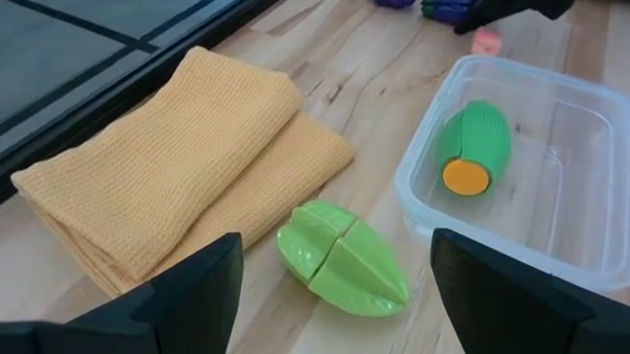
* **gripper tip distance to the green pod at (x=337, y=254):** 9.5cm.
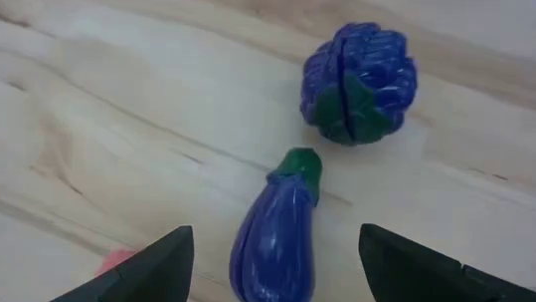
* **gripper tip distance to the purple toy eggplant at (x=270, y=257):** 1.9cm.
